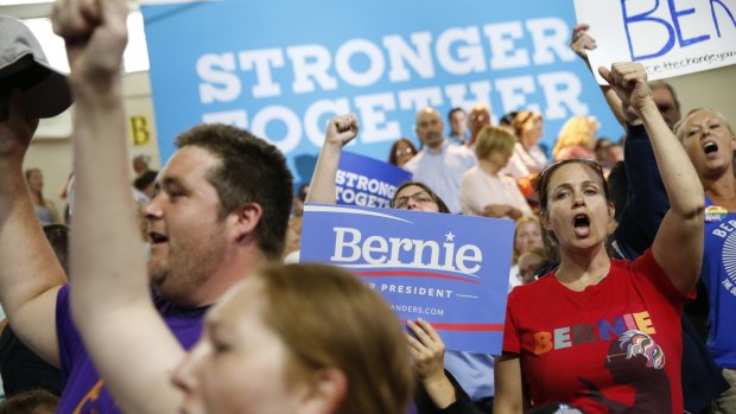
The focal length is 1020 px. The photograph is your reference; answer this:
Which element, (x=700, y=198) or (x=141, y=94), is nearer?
(x=700, y=198)

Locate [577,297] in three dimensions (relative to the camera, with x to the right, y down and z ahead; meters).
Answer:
(0.66, 0.28, 3.20)

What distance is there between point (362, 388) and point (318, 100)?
1009 centimetres

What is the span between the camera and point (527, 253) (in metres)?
5.51

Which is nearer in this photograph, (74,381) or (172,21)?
(74,381)

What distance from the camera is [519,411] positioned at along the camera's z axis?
321 centimetres

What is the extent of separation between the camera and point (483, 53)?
38.3 feet

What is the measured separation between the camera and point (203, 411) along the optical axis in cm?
131

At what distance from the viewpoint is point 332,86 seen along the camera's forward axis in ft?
37.2

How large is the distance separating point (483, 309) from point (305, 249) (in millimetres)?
584

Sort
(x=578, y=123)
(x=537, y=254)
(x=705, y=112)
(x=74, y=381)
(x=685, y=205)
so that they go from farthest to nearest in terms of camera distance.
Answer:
(x=578, y=123) → (x=537, y=254) → (x=705, y=112) → (x=685, y=205) → (x=74, y=381)

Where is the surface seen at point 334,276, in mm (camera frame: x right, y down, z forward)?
(-46, 95, 1378)

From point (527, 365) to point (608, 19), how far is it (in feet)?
6.21

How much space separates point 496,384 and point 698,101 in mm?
7714

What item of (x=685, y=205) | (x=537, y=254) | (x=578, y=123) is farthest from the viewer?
(x=578, y=123)

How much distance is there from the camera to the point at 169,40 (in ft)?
36.8

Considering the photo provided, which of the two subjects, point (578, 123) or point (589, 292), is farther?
point (578, 123)

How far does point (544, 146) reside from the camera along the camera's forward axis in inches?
445

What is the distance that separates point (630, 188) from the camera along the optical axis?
3.58m

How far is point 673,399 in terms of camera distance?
9.91ft

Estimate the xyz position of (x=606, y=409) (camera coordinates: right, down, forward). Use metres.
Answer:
(0.70, 0.60, 2.99)

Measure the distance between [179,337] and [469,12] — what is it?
33.4 ft

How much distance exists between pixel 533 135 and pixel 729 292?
657 cm
